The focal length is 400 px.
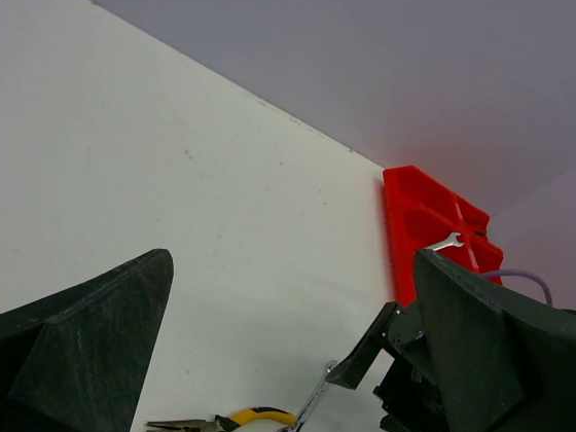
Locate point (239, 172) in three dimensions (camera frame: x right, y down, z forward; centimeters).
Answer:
(-7.8, -7.0, 65.2)

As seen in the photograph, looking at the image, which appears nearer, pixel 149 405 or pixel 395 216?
pixel 149 405

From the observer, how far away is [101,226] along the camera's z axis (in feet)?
1.533

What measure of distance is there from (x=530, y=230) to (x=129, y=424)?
108.6 centimetres

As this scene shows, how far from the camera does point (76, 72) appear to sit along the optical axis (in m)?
0.568

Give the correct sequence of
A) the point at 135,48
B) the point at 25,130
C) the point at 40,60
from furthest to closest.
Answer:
the point at 135,48 > the point at 40,60 > the point at 25,130

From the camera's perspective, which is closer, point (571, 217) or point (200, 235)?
point (200, 235)

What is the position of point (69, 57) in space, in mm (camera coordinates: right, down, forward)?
(-307, -224, 574)

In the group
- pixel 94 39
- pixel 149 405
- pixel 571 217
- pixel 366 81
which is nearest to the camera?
pixel 149 405

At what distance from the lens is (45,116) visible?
0.503 m

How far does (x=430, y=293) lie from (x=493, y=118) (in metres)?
0.835

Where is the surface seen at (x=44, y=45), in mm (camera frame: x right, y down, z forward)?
(-333, -234, 560)

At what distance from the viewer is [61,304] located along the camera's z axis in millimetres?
94

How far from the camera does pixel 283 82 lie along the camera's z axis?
774 millimetres

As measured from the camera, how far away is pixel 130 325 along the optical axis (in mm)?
118

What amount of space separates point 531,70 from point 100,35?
766 mm

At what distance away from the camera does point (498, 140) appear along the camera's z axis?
0.875m

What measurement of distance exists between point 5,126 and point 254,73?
425 mm

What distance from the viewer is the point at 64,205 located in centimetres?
45.6

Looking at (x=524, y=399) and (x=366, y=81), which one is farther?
(x=366, y=81)

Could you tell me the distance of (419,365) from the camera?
1.014 ft

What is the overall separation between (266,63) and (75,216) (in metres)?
0.448

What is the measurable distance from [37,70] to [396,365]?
56.6 centimetres
